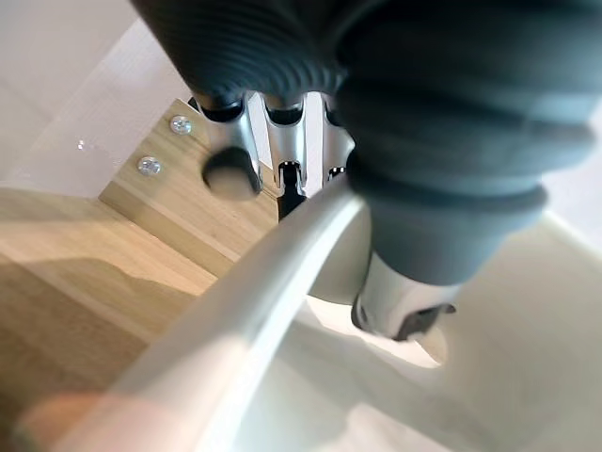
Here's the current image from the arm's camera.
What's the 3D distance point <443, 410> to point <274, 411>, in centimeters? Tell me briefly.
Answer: That's roughly 7.3cm.
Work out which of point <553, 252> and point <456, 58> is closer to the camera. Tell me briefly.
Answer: Pretty sure it's point <456, 58>.
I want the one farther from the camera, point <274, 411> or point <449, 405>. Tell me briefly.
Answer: Point <449, 405> is farther.
